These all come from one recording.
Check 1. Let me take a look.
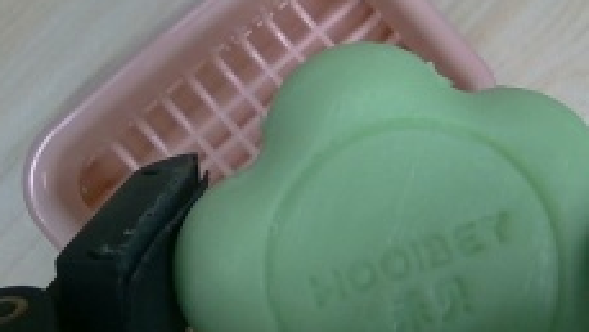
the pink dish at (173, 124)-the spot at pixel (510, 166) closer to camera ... spot at pixel (510, 166)
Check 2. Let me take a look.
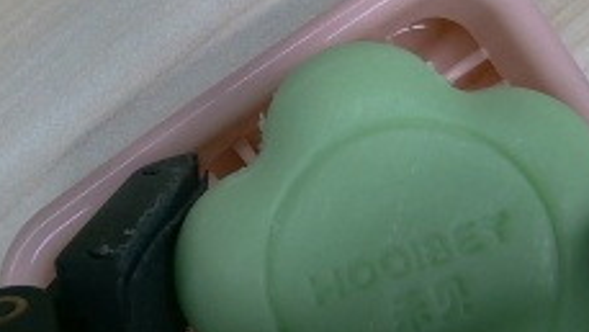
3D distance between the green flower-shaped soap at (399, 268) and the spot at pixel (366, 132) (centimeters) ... 1.8
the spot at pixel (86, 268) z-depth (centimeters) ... 6.8
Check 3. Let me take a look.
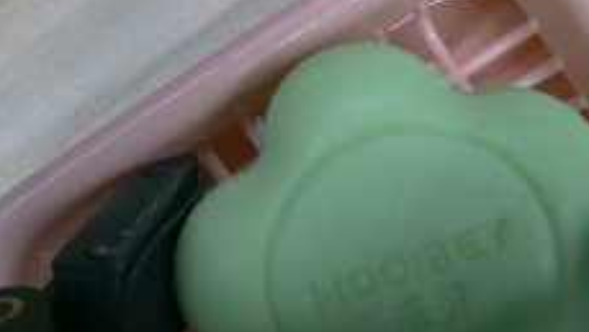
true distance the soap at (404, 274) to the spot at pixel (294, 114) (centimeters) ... 2.4
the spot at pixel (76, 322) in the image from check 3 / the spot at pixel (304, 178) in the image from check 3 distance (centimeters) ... 3.2
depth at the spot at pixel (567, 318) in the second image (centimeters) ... 7.2
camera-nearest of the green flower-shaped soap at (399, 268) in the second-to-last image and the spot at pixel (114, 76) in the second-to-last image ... green flower-shaped soap at (399, 268) in the second-to-last image
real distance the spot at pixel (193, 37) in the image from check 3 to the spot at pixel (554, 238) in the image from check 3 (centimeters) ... 8.7
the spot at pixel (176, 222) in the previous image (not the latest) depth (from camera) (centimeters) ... 8.1
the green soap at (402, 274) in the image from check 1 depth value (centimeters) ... 7.2
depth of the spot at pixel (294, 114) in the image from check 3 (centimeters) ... 7.2
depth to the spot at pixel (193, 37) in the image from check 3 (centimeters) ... 12.5
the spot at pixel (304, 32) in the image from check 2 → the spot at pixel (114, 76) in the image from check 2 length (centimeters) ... 5.4
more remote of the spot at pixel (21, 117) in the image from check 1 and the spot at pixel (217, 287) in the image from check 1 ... spot at pixel (21, 117) in the image from check 1
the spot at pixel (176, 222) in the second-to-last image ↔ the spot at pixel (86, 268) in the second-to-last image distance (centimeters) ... 1.6
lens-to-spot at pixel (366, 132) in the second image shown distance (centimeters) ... 7.2
